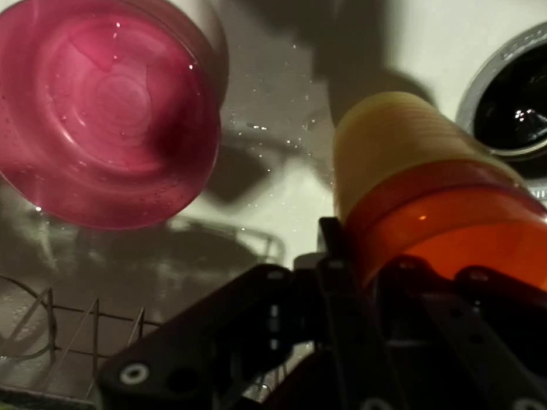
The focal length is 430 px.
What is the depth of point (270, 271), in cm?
12.0
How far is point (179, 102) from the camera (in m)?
0.246
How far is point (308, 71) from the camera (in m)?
0.242
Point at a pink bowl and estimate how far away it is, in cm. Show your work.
Pixel: (92, 104)
Opposite edges: (18, 190), (168, 29)
Apparent size = √((168 − 18)² + (190 − 29)²) = 220 px
Actual size ≈ 11.5 cm
Distance from the camera = focal length × actual size ÷ apparent size = 430 × 11.5 ÷ 220 = 22.5 cm
